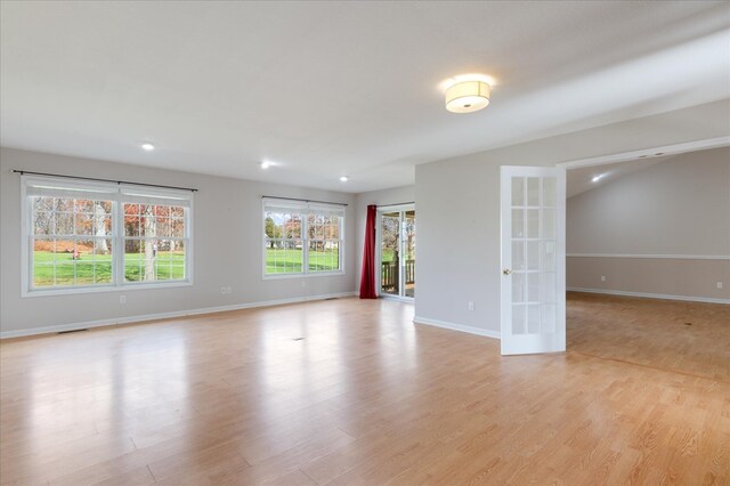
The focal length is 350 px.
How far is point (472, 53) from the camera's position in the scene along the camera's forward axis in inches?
90.4

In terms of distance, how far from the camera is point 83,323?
5.20 metres

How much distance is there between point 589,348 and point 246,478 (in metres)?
4.01

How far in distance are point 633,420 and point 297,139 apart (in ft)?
13.6

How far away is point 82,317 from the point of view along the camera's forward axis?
520cm

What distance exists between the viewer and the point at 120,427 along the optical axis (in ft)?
7.82

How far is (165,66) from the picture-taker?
2496 mm

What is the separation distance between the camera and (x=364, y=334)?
4859mm

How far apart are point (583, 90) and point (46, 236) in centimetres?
681

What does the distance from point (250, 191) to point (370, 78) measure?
194 inches

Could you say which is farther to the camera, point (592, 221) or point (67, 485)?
point (592, 221)

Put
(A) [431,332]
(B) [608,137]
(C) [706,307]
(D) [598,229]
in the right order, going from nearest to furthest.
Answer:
(B) [608,137]
(A) [431,332]
(C) [706,307]
(D) [598,229]

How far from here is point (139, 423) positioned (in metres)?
2.43

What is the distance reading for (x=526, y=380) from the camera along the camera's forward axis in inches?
126

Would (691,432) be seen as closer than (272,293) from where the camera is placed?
Yes

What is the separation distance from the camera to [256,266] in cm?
704

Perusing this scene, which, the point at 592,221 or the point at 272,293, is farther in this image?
the point at 592,221

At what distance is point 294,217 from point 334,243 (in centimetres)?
124

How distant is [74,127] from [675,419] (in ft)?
20.0

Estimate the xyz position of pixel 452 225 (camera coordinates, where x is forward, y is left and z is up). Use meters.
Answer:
(5.12, -1.28, 0.26)

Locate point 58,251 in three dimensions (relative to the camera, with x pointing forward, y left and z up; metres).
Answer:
(5.11, 4.48, -0.13)

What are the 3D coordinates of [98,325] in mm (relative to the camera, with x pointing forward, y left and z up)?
(5293, 4043, -1255)

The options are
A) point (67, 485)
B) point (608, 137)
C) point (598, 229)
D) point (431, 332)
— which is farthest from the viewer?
point (598, 229)
